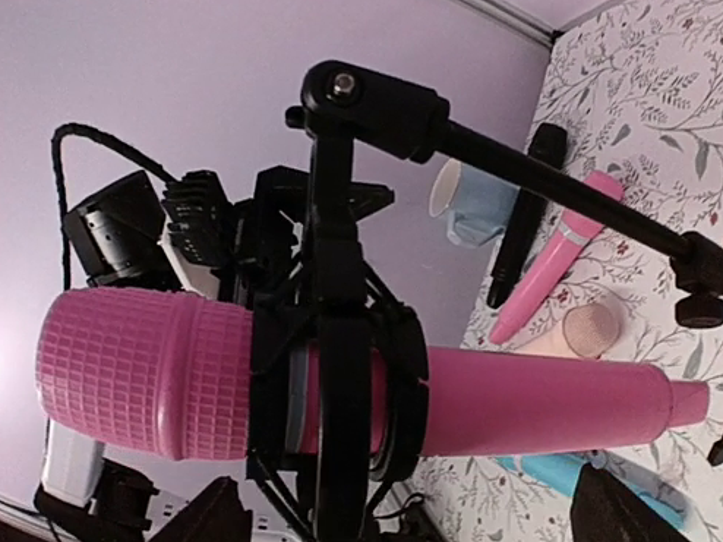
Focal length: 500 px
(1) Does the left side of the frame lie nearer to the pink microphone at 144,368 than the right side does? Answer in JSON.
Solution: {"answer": "yes"}
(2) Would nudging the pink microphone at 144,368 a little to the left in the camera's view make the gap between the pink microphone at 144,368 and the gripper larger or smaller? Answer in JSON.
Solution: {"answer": "larger"}
